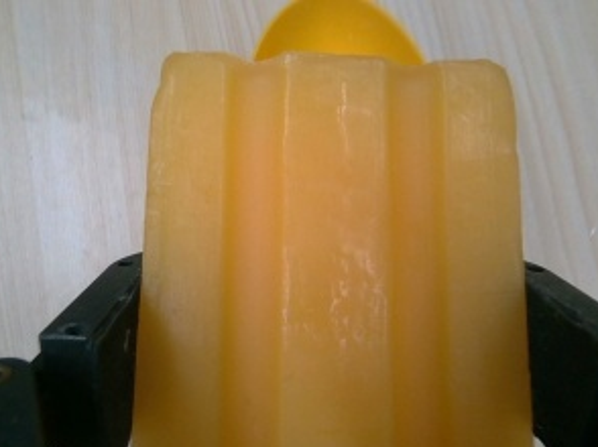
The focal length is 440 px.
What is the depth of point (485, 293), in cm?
7.5
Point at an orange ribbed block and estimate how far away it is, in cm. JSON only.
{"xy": [334, 275], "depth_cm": 7.3}
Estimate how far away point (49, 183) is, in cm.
20.9
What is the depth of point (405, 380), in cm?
7.4
